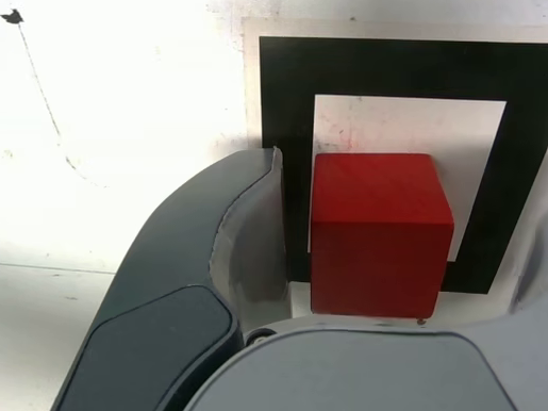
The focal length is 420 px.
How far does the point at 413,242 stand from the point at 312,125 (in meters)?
0.052

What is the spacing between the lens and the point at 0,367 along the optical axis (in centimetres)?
26.3

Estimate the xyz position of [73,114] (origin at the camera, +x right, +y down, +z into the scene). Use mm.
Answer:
(-73, -33, 150)

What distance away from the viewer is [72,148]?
15.9 cm

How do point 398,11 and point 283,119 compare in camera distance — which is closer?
point 398,11

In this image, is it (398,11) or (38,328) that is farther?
(38,328)

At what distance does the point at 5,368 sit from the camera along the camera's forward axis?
0.262 meters

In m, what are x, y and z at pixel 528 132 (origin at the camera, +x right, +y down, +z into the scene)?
(0.085, -0.024, 0.136)

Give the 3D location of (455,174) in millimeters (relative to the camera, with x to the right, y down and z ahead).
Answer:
(65, -11, 148)

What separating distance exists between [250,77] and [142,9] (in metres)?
0.039

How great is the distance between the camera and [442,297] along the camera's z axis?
0.185m

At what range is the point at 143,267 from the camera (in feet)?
0.267

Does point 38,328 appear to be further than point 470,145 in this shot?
Yes

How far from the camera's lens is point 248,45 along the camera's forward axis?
0.422 ft

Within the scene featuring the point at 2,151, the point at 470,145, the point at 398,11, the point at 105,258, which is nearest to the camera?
the point at 398,11

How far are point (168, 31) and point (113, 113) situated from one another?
0.124 ft

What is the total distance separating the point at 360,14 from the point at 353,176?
1.92 inches

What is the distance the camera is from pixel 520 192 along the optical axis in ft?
0.489

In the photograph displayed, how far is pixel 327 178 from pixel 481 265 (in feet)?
0.280

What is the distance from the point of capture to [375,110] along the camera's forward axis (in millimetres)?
137

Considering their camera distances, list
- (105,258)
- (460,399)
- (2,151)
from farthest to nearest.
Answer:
(105,258)
(2,151)
(460,399)

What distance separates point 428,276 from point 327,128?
0.058 meters

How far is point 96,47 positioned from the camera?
134mm
